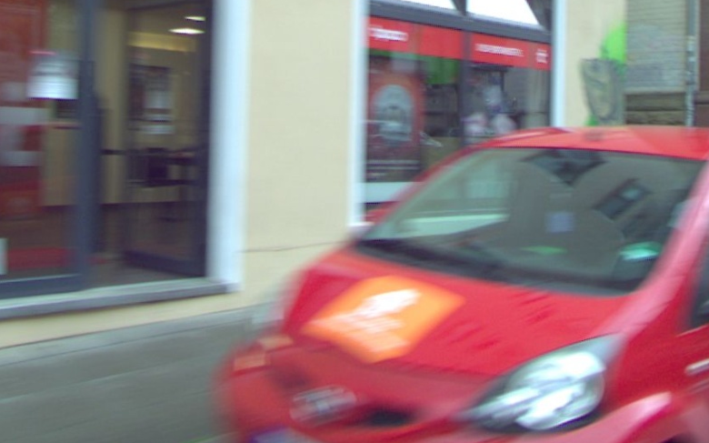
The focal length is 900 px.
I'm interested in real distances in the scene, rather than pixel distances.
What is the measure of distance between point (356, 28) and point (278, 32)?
823mm

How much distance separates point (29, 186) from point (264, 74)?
462 centimetres

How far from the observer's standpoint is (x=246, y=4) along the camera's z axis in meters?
6.30

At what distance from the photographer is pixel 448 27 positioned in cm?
803

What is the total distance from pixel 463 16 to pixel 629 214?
366 cm

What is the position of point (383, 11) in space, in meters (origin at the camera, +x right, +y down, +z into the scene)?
(0.23, -1.67, 7.37)

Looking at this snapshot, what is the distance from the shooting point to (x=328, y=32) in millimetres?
6908

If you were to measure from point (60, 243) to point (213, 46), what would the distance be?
2.56 m

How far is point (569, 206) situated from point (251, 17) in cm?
285

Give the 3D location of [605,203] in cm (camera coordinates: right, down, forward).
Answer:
(139, -11, 526)

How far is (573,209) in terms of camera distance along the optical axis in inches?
175

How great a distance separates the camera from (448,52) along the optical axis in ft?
26.4

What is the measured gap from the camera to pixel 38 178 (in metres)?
10.2

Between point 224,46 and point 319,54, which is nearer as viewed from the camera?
point 224,46

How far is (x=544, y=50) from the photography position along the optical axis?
9.17 m

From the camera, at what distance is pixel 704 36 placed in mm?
12692

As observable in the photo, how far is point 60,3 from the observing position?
11.1m

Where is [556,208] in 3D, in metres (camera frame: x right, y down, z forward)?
(0.99, -0.07, 4.60)

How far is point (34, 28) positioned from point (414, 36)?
4776 millimetres
